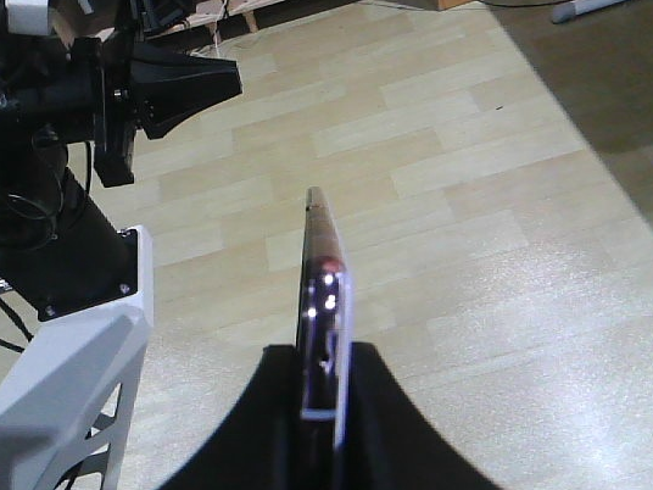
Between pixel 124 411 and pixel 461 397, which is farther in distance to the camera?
pixel 461 397

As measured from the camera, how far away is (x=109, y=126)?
37.5 centimetres

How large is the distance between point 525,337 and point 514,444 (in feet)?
0.77

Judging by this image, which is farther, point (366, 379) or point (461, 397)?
point (461, 397)

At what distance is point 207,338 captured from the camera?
4.728 feet

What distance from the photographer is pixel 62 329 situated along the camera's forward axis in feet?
1.53

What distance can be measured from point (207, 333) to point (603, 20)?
151.4cm

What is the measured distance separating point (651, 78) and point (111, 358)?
169.4 centimetres

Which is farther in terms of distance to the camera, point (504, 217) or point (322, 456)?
point (504, 217)

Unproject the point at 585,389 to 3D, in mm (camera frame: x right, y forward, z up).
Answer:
(500, 1184, -280)

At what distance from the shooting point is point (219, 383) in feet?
4.46

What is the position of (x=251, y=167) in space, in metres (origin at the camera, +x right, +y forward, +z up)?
(-0.225, 1.794, 0.232)

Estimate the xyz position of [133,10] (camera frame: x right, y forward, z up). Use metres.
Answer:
(-0.676, 2.101, 0.822)

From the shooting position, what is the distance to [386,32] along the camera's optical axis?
2.08m

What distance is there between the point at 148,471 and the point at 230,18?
5.662 ft

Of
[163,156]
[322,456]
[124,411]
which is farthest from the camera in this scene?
[163,156]

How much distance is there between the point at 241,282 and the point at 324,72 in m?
0.86

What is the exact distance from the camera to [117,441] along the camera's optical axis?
48.6cm

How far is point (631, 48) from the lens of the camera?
69.49 inches

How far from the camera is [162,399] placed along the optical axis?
4.475ft

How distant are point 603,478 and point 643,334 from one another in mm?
313

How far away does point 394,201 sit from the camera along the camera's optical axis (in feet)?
5.22

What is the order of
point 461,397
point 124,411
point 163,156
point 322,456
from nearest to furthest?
point 322,456 < point 124,411 < point 461,397 < point 163,156
